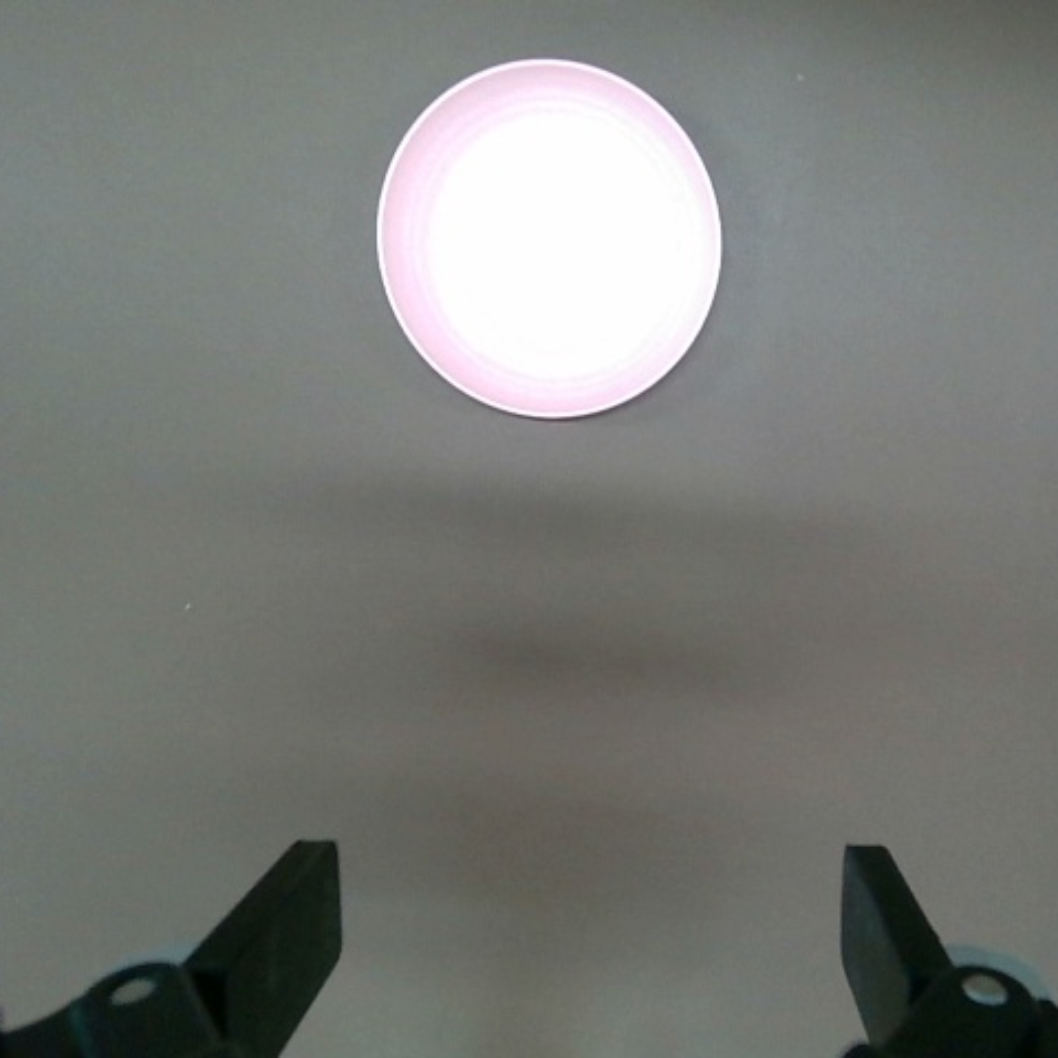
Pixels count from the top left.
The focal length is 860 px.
Query: Width of the pink plate please. Report lengths in centimetres.
Result: roughly 19.7 cm
Query: Let me know the depth of the pink plate. Report lengths in centimetres.
Result: roughly 50.3 cm
